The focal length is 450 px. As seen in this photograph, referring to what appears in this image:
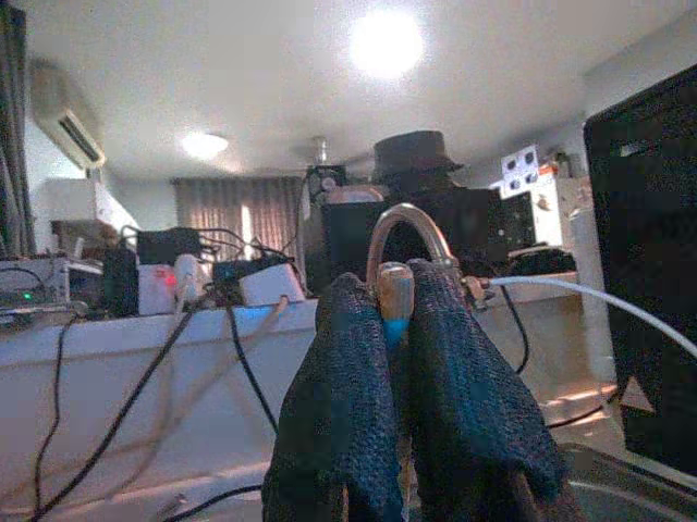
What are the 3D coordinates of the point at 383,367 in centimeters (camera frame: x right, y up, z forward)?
(0.5, -1.5, 6.6)

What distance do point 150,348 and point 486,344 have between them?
18.77 inches

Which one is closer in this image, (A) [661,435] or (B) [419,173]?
(A) [661,435]

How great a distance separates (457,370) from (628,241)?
567mm

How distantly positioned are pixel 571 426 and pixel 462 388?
687 millimetres

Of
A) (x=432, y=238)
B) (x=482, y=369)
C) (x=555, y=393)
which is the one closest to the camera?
(x=482, y=369)

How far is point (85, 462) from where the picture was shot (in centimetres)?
44.8

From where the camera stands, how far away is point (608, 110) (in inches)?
20.98

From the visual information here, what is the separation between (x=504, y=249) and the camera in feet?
2.379

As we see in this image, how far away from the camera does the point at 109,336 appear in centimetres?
46.4

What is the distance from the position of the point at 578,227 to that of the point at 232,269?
47.1 centimetres

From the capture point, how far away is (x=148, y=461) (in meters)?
0.478

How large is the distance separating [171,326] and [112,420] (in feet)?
0.364

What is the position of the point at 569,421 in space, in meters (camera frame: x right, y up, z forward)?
(0.323, -0.232, 0.647)

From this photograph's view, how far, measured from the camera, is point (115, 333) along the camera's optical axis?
466mm

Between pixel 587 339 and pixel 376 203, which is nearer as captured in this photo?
pixel 587 339

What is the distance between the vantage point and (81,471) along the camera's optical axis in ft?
1.344

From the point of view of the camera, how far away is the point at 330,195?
698mm

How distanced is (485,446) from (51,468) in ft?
1.735

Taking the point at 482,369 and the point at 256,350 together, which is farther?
the point at 256,350

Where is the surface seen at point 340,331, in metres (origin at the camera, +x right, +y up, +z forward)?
(-0.002, -0.011, 0.072)

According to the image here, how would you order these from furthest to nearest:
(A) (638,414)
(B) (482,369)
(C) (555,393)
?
(C) (555,393) > (A) (638,414) > (B) (482,369)

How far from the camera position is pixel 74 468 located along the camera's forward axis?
44.4cm
